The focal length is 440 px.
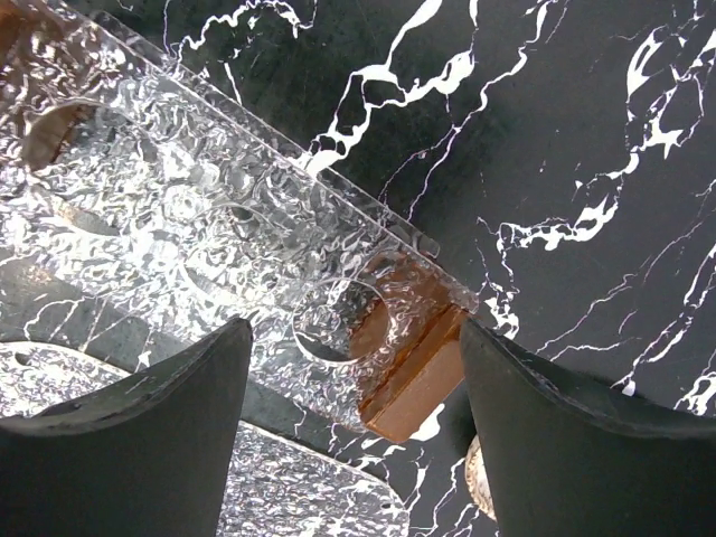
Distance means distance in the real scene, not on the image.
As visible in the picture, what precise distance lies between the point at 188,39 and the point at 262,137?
4.7cm

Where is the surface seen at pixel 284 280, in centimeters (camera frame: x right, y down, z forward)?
(-2.7, 0.2, 15.2)

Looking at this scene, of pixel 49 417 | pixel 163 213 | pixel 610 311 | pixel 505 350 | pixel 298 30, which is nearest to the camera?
pixel 49 417

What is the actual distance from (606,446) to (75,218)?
153 millimetres

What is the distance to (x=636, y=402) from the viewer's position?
7.8 centimetres

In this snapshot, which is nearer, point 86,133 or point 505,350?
point 505,350

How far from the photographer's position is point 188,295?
15.1 cm

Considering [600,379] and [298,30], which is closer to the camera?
[298,30]

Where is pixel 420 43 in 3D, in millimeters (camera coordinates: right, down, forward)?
(25, -100, 188)

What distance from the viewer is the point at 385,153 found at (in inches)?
8.06

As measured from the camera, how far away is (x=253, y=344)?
0.527 feet

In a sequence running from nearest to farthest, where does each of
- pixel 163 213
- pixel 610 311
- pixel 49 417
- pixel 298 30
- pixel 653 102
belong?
1. pixel 49 417
2. pixel 163 213
3. pixel 298 30
4. pixel 653 102
5. pixel 610 311

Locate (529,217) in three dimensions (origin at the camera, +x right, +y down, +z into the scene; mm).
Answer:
(86, -29, 225)

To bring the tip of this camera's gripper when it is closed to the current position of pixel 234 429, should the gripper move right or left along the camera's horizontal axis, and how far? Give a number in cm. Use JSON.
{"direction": "left", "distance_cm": 3.6}

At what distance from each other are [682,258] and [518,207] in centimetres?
10.7

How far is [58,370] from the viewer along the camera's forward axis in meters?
0.229

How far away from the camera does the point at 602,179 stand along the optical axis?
221 mm

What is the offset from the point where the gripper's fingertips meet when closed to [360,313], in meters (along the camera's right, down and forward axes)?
(0.001, 0.002, 0.084)

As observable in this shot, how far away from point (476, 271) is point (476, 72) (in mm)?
97

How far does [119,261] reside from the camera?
0.471 feet

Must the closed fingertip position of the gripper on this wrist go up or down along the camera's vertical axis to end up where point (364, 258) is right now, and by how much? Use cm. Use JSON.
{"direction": "up", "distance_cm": 2.4}

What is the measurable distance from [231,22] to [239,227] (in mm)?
95

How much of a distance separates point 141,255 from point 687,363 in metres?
0.313

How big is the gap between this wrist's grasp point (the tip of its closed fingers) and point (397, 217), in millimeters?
85

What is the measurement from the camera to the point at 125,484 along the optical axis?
70 mm

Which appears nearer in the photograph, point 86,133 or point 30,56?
point 30,56

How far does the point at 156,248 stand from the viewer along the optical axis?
144mm
